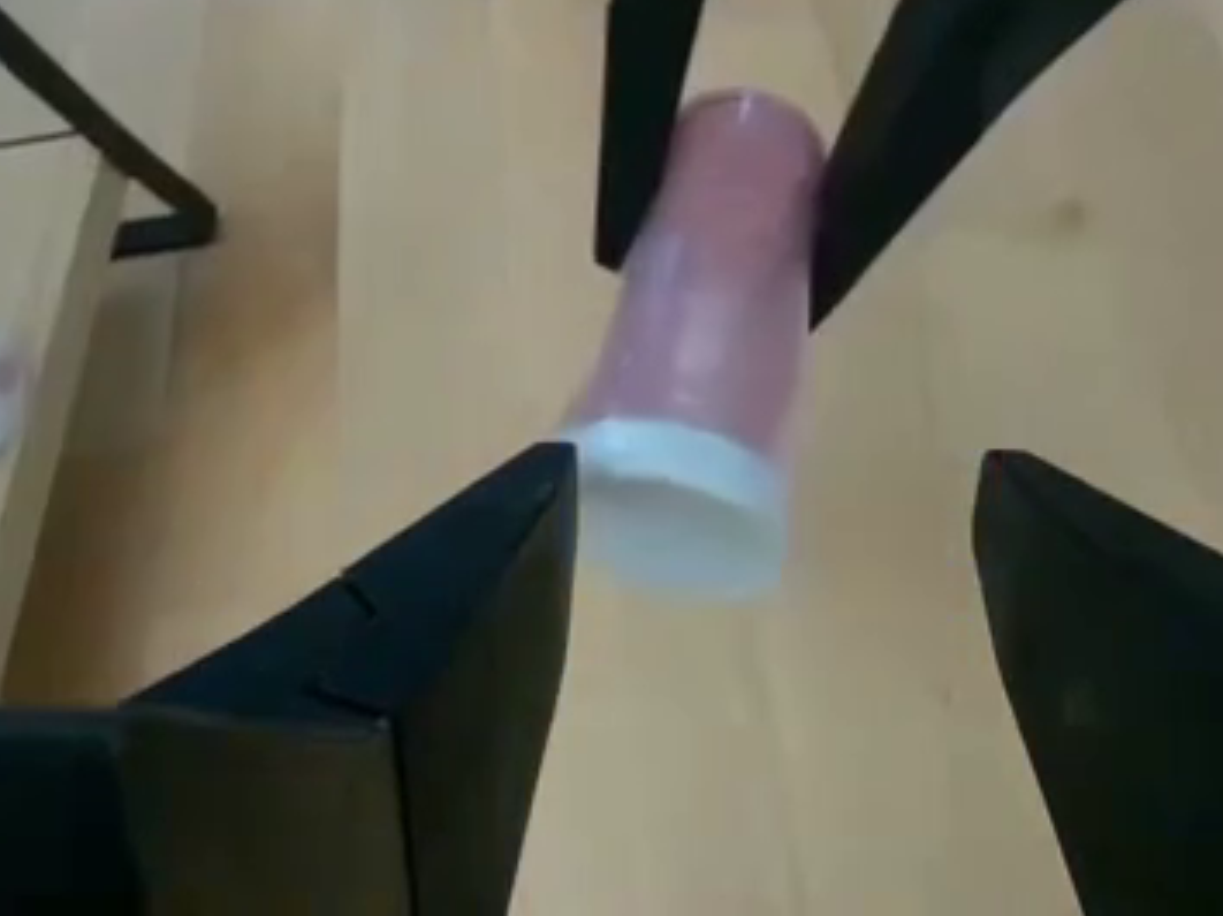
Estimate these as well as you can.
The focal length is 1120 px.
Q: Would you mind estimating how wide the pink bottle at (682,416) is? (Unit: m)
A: 0.022 m
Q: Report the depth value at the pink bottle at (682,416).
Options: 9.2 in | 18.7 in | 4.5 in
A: 4.5 in
